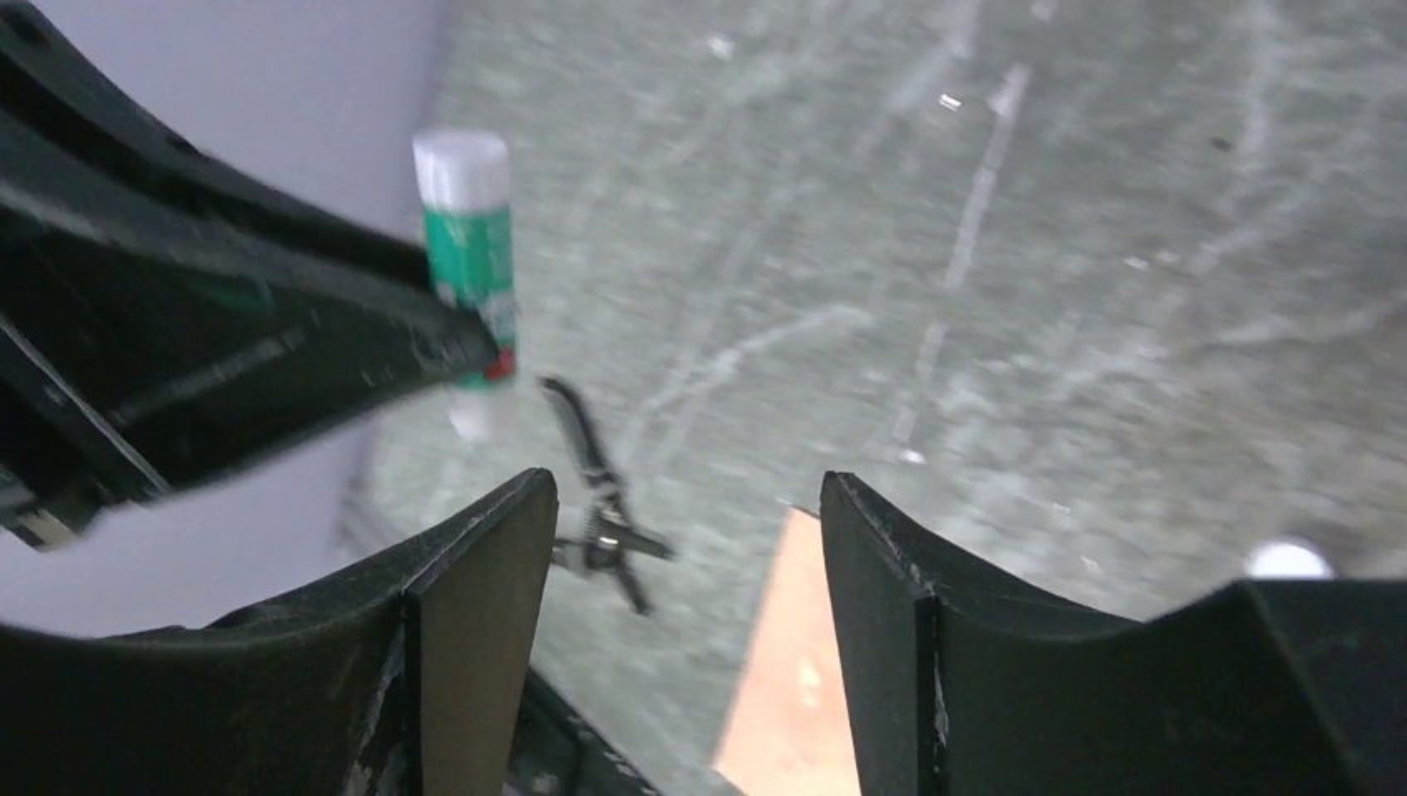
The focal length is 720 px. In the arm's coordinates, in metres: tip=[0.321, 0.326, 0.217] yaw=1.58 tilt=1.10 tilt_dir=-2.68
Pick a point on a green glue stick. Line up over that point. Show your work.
Green glue stick: pixel (462, 156)
Spot straight below the gripper: (1026, 460)
Offset right in the picture ≈ -0.033 m
Offset up in the picture ≈ 0.068 m
Picture right, in the arm's axes = (cos(yaw), sin(yaw)) = (cos(1.58), sin(1.58)) = (-0.009, 1.000)
Picture up, in the arm's axes = (-sin(yaw), cos(yaw)) = (-1.000, -0.009)
Move = offset right × picture right + offset up × picture up = -0.033 × (-0.009, 1.000) + 0.068 × (-1.000, -0.009) = (-0.068, -0.034) m
Target = tip + move = (0.321, 0.326) + (-0.068, -0.034) = (0.253, 0.292) m
Length of the move = √((-0.068)² + (-0.034)²) = 0.076 m
Lined up to begin with (within 0.02 m)? 0.076 ≥ 0.02, so no
